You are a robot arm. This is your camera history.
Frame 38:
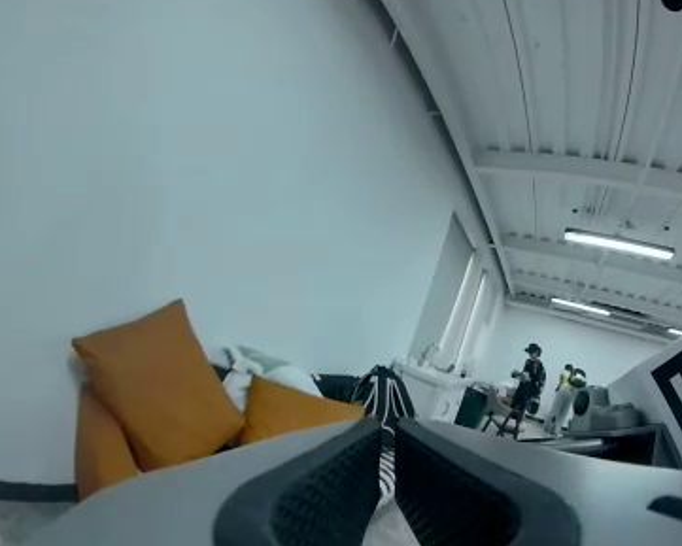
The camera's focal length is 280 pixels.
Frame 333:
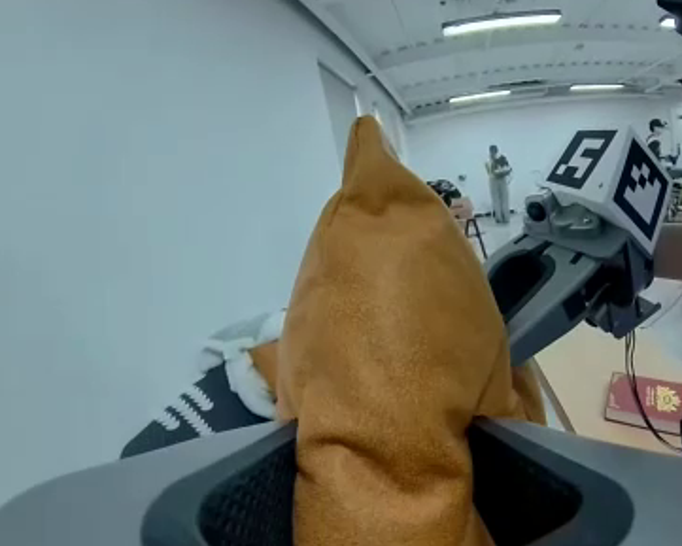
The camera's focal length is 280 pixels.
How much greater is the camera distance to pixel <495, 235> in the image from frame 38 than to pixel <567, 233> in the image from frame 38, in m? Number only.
1.07
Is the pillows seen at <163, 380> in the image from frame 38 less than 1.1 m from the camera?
yes
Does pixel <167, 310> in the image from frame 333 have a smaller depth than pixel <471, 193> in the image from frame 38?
yes
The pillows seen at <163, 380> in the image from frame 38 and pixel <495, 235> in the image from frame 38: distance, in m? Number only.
3.80
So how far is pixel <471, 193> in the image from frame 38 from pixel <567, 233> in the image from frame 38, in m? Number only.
1.14
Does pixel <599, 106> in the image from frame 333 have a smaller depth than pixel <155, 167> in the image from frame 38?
no
